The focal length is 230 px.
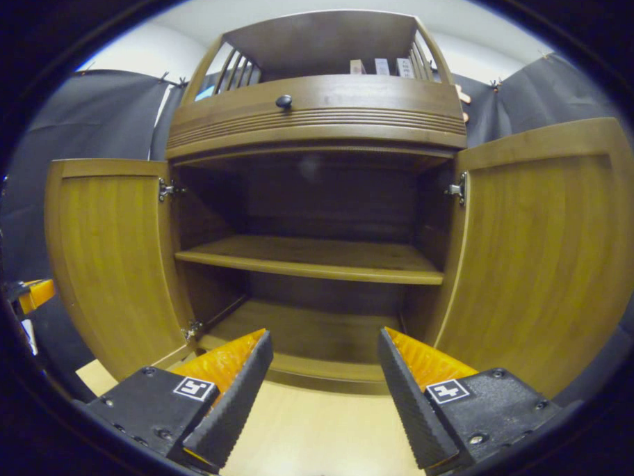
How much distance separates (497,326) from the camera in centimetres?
17.5

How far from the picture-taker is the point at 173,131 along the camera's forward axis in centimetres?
36.1

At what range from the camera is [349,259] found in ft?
1.445

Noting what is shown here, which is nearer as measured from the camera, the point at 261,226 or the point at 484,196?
the point at 484,196

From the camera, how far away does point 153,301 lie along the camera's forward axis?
13.88 inches

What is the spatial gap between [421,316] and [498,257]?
0.990 ft

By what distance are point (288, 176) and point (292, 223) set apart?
17.4 cm

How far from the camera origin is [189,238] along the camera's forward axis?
47.8cm

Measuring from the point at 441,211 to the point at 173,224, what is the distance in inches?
21.90

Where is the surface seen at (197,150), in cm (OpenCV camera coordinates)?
(-23.0, -19.2, 35.5)

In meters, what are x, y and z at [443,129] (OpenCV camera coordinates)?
(0.198, -0.200, 0.277)

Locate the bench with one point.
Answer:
[312,436]

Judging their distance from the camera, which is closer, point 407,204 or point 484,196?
point 484,196

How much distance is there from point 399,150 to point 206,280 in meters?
0.576

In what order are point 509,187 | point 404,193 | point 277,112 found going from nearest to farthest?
point 509,187, point 277,112, point 404,193

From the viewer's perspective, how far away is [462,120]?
266mm

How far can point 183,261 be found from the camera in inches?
18.22

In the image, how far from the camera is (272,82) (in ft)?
1.034
